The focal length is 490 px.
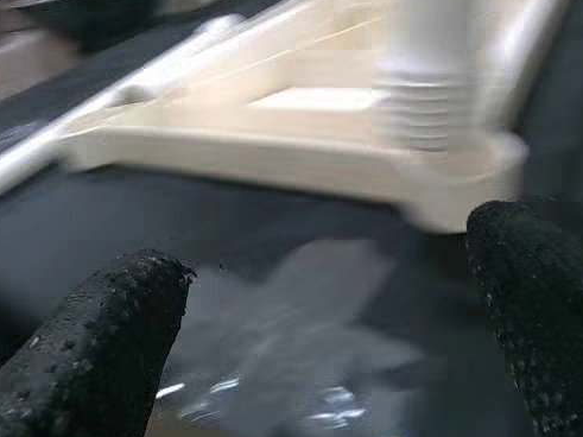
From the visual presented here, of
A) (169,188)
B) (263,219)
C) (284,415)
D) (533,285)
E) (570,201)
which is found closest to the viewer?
(533,285)

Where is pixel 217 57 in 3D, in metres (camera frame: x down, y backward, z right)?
(-0.169, -0.496, -0.077)

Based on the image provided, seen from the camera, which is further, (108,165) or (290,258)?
(108,165)

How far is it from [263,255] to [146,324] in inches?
8.05

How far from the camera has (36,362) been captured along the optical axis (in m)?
0.063

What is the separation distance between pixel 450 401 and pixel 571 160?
179 millimetres

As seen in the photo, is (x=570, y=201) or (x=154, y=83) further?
(x=154, y=83)

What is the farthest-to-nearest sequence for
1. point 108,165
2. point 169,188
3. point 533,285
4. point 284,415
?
1. point 108,165
2. point 169,188
3. point 284,415
4. point 533,285

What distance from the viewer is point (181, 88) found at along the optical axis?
0.455 metres

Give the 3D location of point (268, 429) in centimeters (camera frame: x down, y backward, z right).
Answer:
(8.6, -19.5, -0.9)

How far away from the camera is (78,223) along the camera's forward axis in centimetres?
36.7

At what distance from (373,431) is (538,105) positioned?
274mm

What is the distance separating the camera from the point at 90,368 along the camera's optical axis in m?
0.064

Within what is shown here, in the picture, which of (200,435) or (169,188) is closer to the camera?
(200,435)

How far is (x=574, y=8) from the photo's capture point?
477 mm

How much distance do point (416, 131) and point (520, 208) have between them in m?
0.153

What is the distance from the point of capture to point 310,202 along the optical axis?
0.318 metres

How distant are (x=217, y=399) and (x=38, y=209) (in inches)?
10.74

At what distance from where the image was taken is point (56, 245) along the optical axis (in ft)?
1.149

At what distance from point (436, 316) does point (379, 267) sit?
0.147 ft

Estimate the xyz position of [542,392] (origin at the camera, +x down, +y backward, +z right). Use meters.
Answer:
(0.027, -0.075, 0.040)

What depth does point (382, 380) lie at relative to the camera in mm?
198

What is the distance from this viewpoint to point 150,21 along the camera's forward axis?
1011mm
